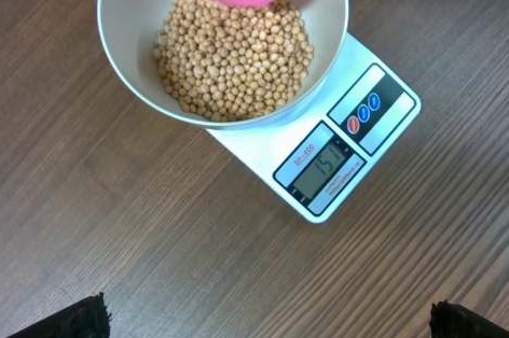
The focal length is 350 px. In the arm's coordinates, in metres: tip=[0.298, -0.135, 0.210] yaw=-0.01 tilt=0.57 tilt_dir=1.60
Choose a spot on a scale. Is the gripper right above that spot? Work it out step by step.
Scale: at (313, 152)
Spot straight below the gripper: (284, 260)
Gap right in the picture ≈ 0.024 m
Gap up in the picture ≈ 0.094 m
Picture right, in the arm's axes = (cos(yaw), sin(yaw)) = (cos(-0.01), sin(-0.01)) = (1.000, -0.010)
Picture up, in the arm's axes = (-sin(yaw), cos(yaw)) = (0.010, 1.000)
Move = gap right × picture right + gap up × picture up = 0.024 × (1.000, -0.010) + 0.094 × (0.010, 1.000) = (0.025, 0.094) m
New position = tip + move = (0.298, -0.135) + (0.025, 0.094) = (0.323, -0.041) m
Distance to move = √(0.025² + 0.094²) = 0.097 m
Lined up (within 0.02 m)? 0.097 ≥ 0.02, so no
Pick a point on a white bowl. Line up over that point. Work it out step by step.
White bowl: at (131, 17)
Spot straight below the gripper: (284, 260)
Gap right in the picture ≈ -0.113 m
Gap up in the picture ≈ 0.180 m
Picture right, in the arm's axes = (cos(yaw), sin(yaw)) = (cos(-0.01), sin(-0.01)) = (1.000, -0.010)
Picture up, in the arm's axes = (-sin(yaw), cos(yaw)) = (0.010, 1.000)
Move = gap right × picture right + gap up × picture up = -0.113 × (1.000, -0.010) + 0.180 × (0.010, 1.000) = (-0.111, 0.181) m
New position = tip + move = (0.298, -0.135) + (-0.111, 0.181) = (0.187, 0.046) m
Distance to move = √((-0.111)² + 0.181²) = 0.212 m
Lined up already (within 0.02 m)? 0.212 ≥ 0.02, so no
